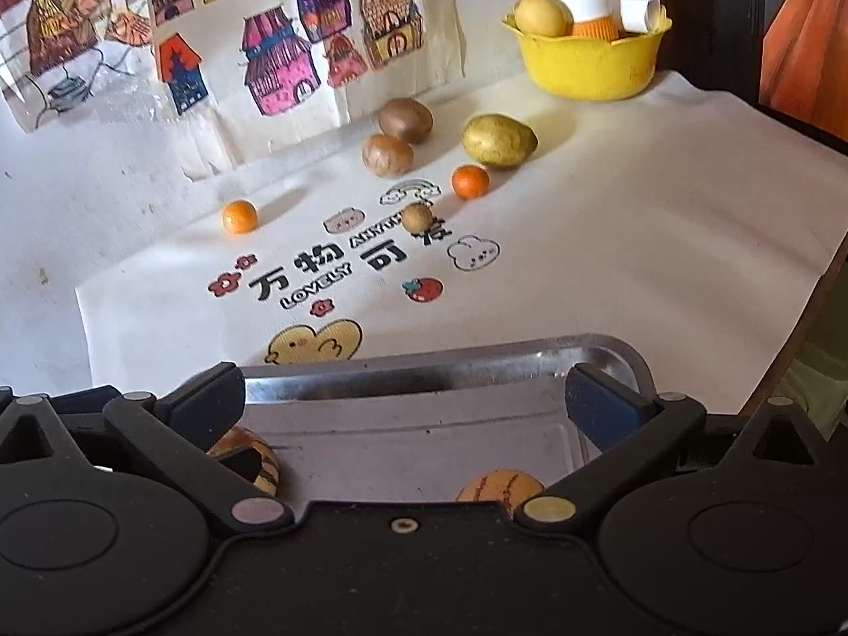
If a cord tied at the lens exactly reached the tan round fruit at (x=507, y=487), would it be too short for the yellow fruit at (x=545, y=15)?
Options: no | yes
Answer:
yes
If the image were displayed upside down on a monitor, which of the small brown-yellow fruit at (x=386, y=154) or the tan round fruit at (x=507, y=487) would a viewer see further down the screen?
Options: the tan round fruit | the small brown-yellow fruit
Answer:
the small brown-yellow fruit
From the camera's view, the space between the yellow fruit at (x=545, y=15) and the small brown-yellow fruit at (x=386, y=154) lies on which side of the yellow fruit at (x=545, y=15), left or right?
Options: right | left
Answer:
left
